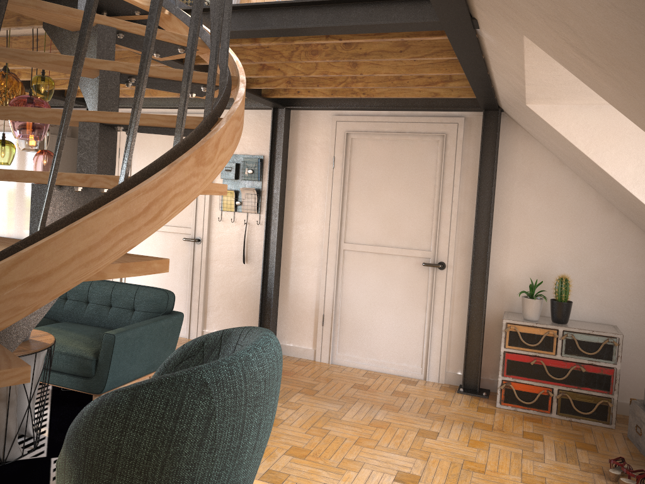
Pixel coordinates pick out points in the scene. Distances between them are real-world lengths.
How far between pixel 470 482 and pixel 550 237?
2.19m

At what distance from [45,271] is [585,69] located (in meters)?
1.71

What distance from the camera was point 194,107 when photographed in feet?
18.3

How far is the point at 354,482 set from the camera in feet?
10.0

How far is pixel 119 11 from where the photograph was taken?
9.55 ft

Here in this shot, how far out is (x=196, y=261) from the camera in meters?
5.69

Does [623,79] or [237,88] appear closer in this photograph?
[623,79]

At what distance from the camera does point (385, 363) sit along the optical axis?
5.03 m

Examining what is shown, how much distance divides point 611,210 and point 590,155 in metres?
1.33

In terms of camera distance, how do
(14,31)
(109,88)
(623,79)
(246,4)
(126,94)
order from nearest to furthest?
(623,79) → (109,88) → (246,4) → (14,31) → (126,94)

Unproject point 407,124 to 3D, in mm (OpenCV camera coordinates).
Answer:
(752, -826, 4918)

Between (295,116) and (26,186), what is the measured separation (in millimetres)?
2899

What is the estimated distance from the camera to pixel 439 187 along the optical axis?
4.84 metres

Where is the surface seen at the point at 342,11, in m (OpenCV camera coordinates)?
(0.10, -1.01, 2.71)

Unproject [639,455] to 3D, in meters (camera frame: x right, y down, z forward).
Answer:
(2.07, 1.55, 3.64)

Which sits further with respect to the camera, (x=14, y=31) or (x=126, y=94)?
(x=126, y=94)

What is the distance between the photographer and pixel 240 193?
553 cm

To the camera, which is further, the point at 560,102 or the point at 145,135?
the point at 145,135

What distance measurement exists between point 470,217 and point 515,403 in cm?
152

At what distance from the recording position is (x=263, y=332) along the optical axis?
2.37 metres

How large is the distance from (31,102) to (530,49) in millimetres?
2603

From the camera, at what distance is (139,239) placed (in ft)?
4.83

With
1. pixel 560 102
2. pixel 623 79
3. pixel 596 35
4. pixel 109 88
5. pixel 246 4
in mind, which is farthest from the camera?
pixel 560 102
